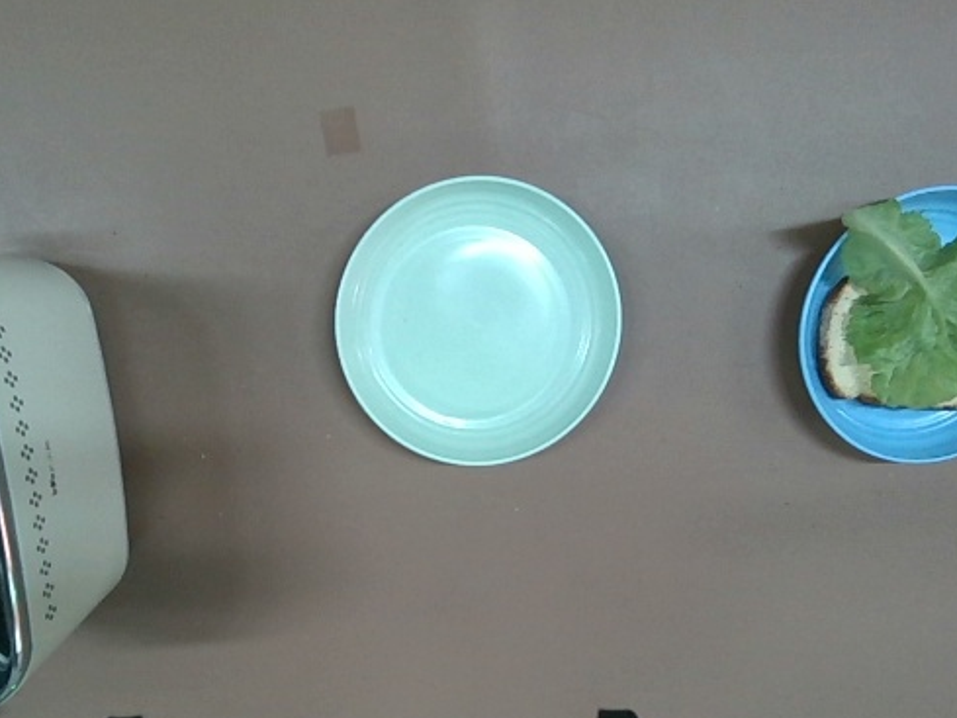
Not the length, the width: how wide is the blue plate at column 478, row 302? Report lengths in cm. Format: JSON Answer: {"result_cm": 19.9}
